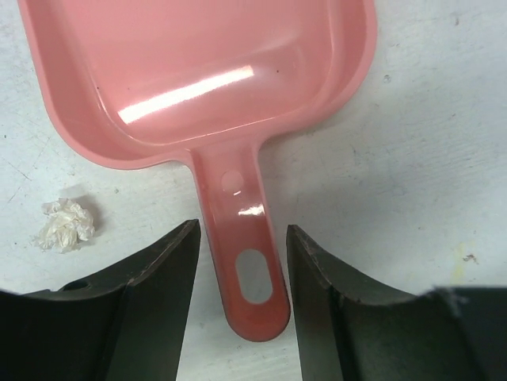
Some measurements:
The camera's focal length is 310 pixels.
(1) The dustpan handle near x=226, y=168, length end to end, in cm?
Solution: 8.0
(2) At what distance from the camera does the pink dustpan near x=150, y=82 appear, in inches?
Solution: 6.0
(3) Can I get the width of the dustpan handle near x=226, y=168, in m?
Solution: 0.025
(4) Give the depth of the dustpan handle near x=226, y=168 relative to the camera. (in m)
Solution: 0.127
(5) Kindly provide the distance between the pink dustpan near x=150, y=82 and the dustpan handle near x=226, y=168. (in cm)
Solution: 6.4
